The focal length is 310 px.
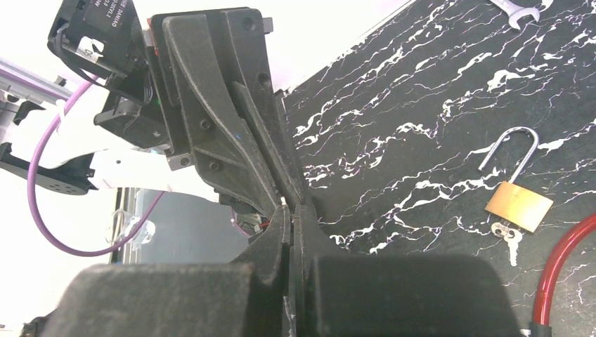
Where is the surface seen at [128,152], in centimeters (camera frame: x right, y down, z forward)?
(-26.1, -3.0, 46.5)

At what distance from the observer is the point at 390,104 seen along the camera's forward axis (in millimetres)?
545

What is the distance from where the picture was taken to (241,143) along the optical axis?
0.536ft

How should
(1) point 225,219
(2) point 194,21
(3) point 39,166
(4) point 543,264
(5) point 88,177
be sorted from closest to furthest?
1. (2) point 194,21
2. (4) point 543,264
3. (3) point 39,166
4. (5) point 88,177
5. (1) point 225,219

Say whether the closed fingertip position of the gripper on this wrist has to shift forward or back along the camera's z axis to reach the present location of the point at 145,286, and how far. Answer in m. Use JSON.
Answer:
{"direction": "back", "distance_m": 0.117}

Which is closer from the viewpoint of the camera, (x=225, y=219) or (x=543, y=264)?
(x=543, y=264)

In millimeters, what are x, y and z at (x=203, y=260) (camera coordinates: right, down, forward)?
(-211, 198, 673)

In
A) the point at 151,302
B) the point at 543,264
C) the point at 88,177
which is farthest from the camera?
the point at 88,177

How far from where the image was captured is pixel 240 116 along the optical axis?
0.555 feet

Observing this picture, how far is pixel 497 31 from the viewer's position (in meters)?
0.48

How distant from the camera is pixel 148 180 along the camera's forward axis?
46.9 cm

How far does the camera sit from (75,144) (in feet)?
1.19

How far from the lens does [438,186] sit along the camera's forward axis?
446 millimetres

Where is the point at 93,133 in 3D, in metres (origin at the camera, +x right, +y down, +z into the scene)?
(-0.227, -0.043, 0.335)

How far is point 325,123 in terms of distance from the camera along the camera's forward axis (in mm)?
617

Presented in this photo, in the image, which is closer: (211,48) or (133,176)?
(211,48)

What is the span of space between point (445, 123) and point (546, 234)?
20.2cm

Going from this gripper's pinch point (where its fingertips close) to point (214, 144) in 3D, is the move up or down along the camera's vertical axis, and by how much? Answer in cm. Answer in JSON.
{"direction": "up", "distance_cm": 3.5}

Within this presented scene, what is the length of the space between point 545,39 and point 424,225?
319 mm

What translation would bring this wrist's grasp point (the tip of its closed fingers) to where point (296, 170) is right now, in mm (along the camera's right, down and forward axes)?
(7, -18, 21)

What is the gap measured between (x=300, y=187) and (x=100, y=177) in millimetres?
410

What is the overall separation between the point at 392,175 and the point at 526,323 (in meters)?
0.25

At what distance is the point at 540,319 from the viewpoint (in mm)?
321

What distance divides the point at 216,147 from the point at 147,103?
0.417 ft

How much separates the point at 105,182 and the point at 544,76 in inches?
25.79

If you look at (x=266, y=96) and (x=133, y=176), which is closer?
(x=266, y=96)

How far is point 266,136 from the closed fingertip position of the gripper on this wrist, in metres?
0.04
